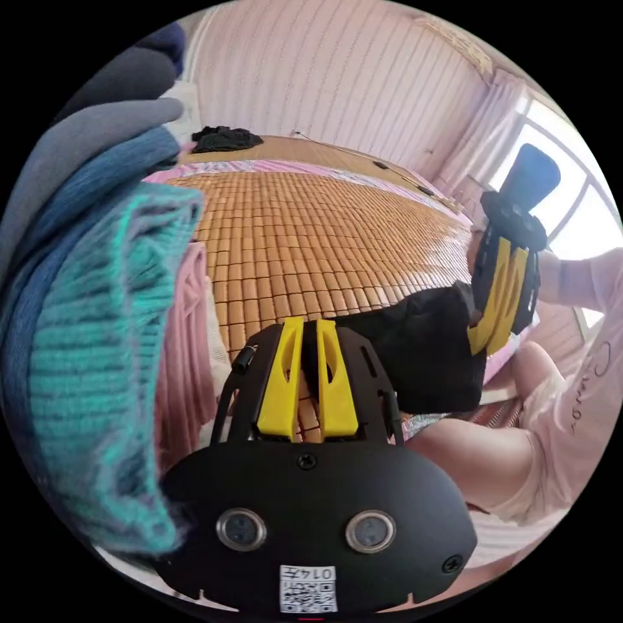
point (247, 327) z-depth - 27 cm
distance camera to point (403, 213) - 66 cm
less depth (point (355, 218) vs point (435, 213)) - point (355, 218)
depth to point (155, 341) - 9 cm
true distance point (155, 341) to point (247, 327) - 18 cm
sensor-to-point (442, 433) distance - 24 cm
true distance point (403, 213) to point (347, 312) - 65 cm
